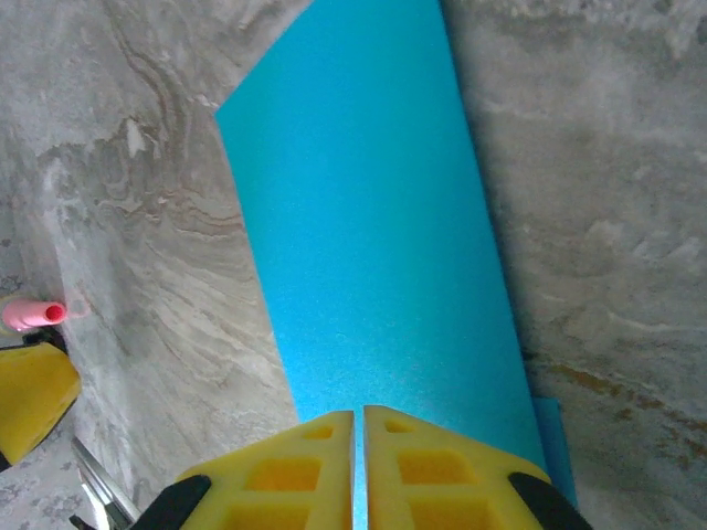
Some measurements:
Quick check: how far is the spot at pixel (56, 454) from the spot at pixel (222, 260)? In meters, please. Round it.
The distance is about 0.68 m.
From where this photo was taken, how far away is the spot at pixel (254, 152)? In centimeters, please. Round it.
Approximately 14 cm.
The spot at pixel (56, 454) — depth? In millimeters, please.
Maybe 647 mm.
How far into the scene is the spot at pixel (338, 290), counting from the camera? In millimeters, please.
Approximately 123 mm.
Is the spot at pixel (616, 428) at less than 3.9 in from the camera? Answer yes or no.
yes
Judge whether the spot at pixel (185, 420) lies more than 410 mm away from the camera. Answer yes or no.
no
